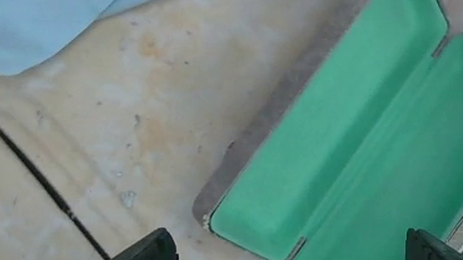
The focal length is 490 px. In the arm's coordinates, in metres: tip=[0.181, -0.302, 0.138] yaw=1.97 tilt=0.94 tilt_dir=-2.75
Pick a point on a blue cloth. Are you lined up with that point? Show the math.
Blue cloth: pixel (15, 14)
Where the gripper would land, going straight down: (292, 232)
Offset right in the picture: about -0.143 m
Offset up in the picture: about 0.114 m
Picture right, in the arm's axes = (cos(yaw), sin(yaw)) = (cos(1.97), sin(1.97)) = (-0.389, 0.921)
Picture up, in the arm's axes = (-sin(yaw), cos(yaw)) = (-0.921, -0.389)
Move = offset right * picture right + offset up * picture up = -0.143 * (-0.389, 0.921) + 0.114 * (-0.921, -0.389) = (-0.049, -0.176) m
Target = tip + move = (0.181, -0.302) + (-0.049, -0.176) = (0.132, -0.478) m
Distance to move = sqrt((-0.049)^2 + (-0.176)^2) = 0.183 m
Lined up (within 0.02 m)? 0.183 >= 0.02, so no
